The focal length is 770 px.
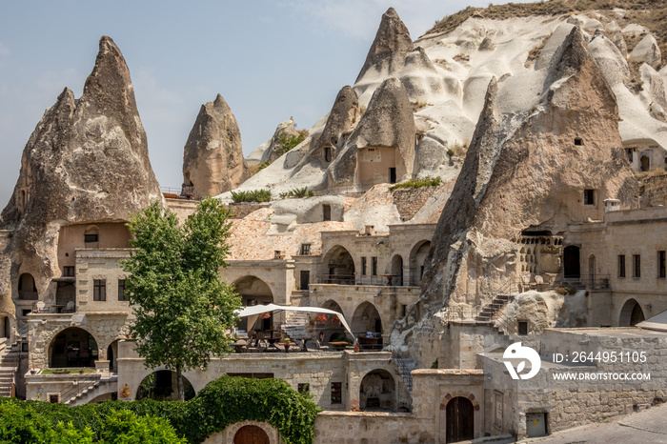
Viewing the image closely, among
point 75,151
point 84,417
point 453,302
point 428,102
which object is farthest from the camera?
point 428,102

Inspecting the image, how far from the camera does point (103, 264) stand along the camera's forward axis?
130 feet

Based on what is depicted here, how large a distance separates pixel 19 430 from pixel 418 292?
20.0 meters

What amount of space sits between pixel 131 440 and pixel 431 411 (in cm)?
1102

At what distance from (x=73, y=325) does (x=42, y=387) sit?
3871mm

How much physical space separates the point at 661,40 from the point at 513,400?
5844 cm

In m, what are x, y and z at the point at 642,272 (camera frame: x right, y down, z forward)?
(12.33, 2.00, 30.56)

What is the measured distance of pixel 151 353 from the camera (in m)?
31.7

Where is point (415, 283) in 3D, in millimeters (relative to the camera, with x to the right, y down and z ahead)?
(4397, 3278, 40875)

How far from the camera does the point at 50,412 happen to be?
2662cm

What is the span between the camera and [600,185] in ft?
115

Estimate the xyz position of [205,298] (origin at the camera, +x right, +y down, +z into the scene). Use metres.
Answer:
(-5.32, 3.18, 31.78)

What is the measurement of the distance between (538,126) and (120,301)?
22.5 metres

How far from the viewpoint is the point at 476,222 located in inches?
1316

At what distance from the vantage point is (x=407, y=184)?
47.9 meters

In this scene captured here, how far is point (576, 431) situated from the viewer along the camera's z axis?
24094 mm

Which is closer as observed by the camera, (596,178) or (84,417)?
(84,417)

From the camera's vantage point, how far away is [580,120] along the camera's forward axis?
35125 millimetres

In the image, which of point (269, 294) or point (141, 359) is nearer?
point (141, 359)

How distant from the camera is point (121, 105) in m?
45.1

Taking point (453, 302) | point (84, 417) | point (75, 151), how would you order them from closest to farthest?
1. point (84, 417)
2. point (453, 302)
3. point (75, 151)

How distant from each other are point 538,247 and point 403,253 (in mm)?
8521
